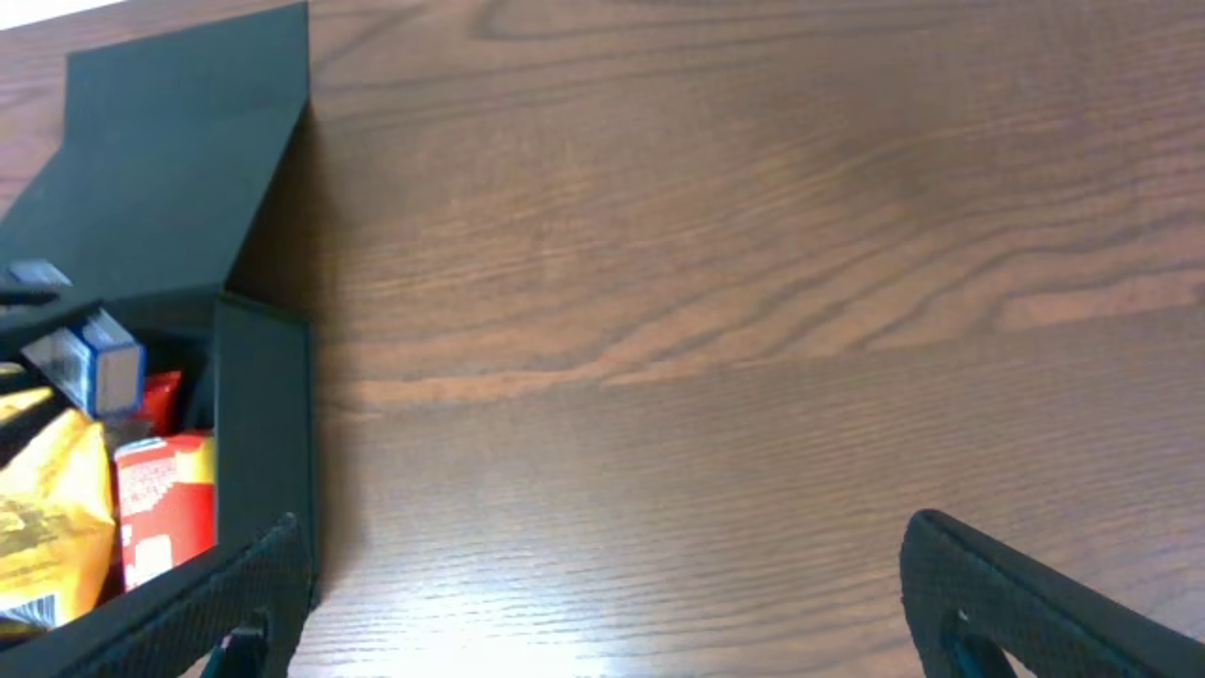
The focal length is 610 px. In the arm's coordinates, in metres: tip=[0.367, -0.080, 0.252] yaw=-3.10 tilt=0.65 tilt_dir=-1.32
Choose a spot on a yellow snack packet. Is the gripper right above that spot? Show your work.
Yellow snack packet: pixel (57, 498)
Spot straight below the gripper: (666, 489)
Gap right in the image ~ -0.330 m
Gap up in the image ~ -0.009 m
Image right, in the arm's axes = (cos(yaw), sin(yaw)) = (cos(-3.10), sin(-3.10)) = (-0.999, -0.042)
Image up, in the arm's axes = (-sin(yaw), cos(yaw)) = (0.042, -0.999)
Move = gap right * image right + gap up * image up = -0.330 * (-0.999, -0.042) + (-0.009) * (0.042, -0.999) = (0.329, 0.023) m
Target = tip + move = (0.367, -0.080) + (0.329, 0.023) = (0.696, -0.057) m
Length of the move = sqrt(0.329**2 + 0.023**2) = 0.330 m
Lined up (within 0.02 m)? 0.330 >= 0.02, so no
